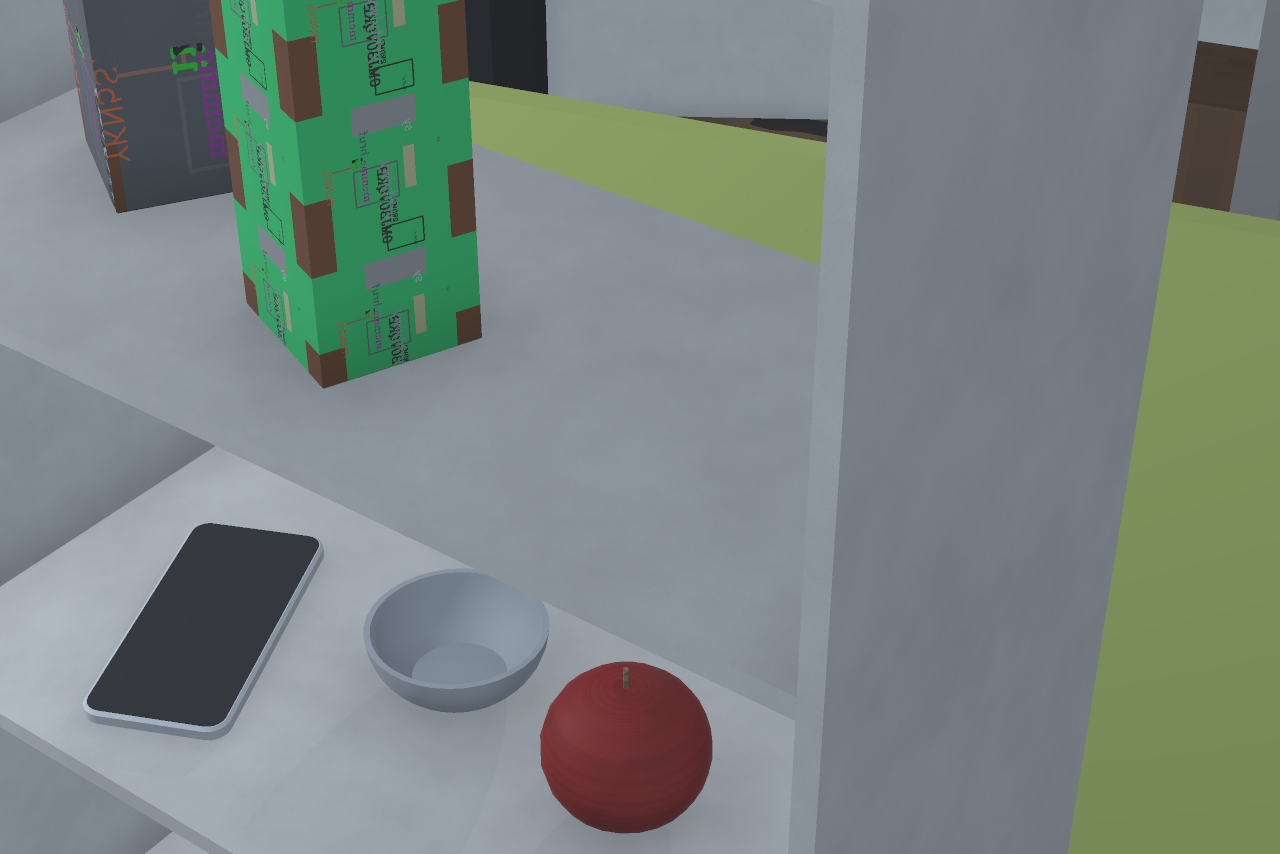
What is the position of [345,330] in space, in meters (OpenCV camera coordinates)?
(-0.109, -0.036, 0.789)

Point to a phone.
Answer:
[205,632]

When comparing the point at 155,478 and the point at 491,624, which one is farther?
the point at 155,478

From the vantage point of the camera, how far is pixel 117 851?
48.38 inches

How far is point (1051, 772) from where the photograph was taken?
34.74 inches

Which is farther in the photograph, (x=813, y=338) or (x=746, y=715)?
(x=746, y=715)

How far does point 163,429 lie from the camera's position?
1.139m

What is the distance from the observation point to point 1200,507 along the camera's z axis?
4.456 ft

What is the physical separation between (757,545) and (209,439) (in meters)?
0.211

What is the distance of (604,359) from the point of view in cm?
81.4

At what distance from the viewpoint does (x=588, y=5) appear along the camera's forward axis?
12.435ft

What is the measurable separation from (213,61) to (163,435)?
30.8 cm

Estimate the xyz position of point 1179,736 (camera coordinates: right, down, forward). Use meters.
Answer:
(0.369, 0.212, 1.464)

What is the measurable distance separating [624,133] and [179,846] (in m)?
0.517

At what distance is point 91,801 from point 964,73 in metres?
0.792

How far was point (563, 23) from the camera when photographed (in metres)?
3.812

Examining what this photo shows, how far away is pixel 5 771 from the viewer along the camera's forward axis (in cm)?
112.8

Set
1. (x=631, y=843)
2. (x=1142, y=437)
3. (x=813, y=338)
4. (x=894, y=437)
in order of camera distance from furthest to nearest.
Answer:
1. (x=1142, y=437)
2. (x=631, y=843)
3. (x=813, y=338)
4. (x=894, y=437)
